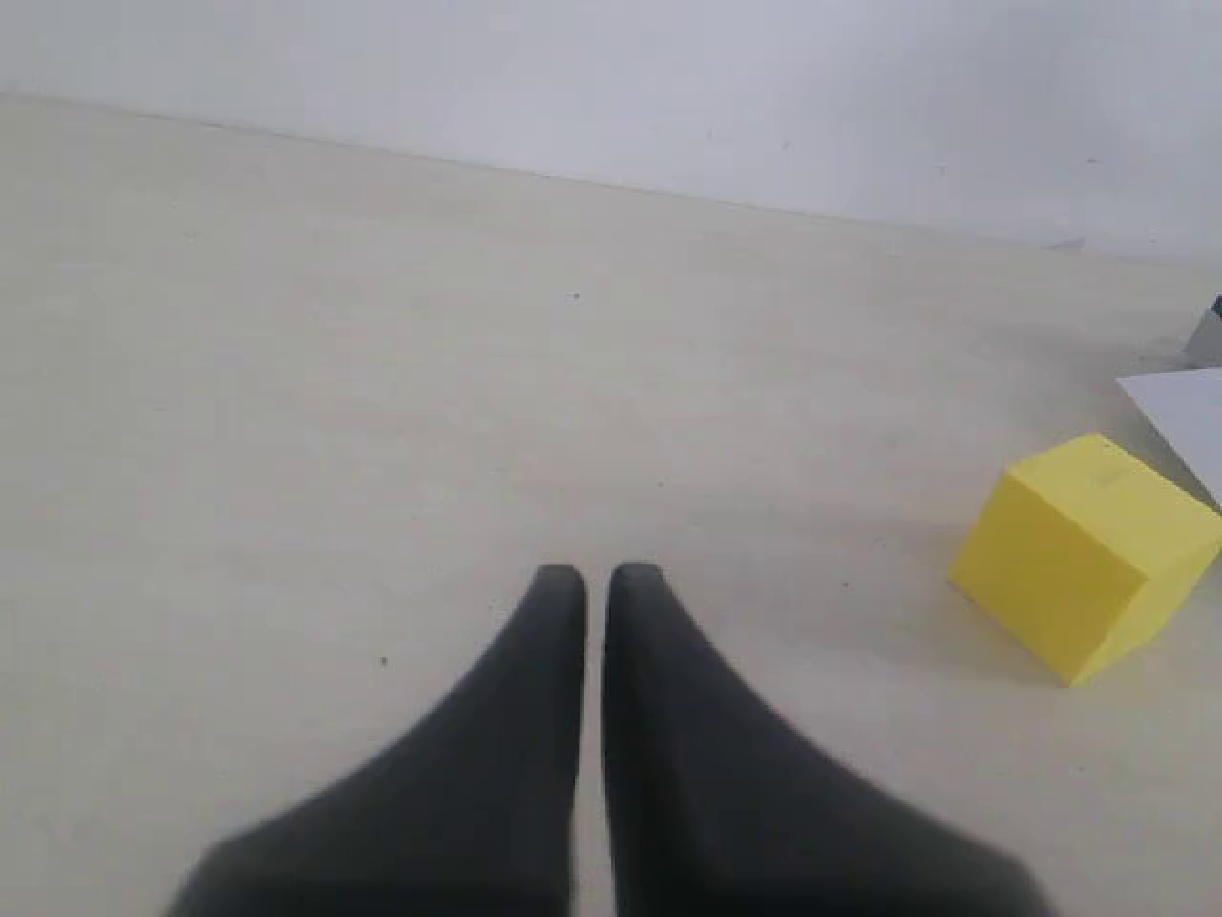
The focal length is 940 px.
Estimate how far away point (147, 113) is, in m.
0.660
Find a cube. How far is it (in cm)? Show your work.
Pixel: (1085, 554)
Edge pixels: (1020, 641), (1147, 464)
Size in pixels = sqrt((1147 - 1020)**2 + (641 - 464)**2) = 218 px
Actual size ~ 8.4 cm
Distance from the camera = focal length * actual size / size in pixels = 940 * 8.4 / 218 = 36.2 cm
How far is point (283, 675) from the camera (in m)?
0.308
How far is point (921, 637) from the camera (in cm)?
36.0
